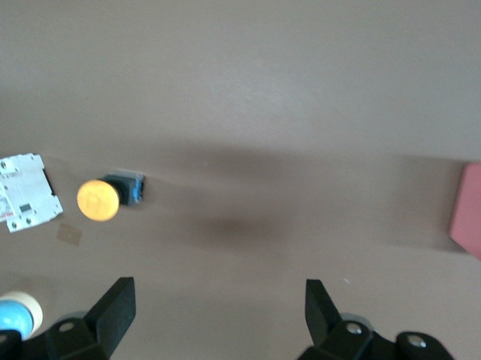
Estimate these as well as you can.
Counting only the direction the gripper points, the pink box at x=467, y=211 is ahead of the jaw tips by 16.7 centimeters.
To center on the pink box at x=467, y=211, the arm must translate right.
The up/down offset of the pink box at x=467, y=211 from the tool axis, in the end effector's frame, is 0.6 centimeters up.
